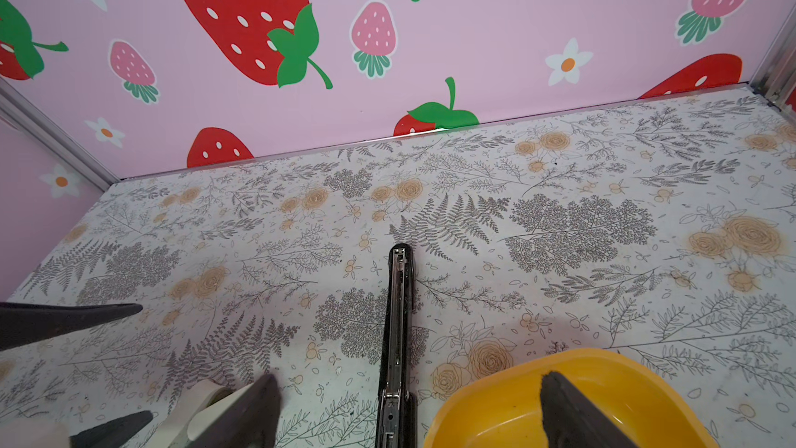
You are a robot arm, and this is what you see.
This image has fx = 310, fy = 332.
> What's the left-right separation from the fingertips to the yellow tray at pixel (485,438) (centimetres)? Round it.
right 6cm
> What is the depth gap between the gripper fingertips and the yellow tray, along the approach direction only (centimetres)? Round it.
8cm
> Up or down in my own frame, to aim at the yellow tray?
down
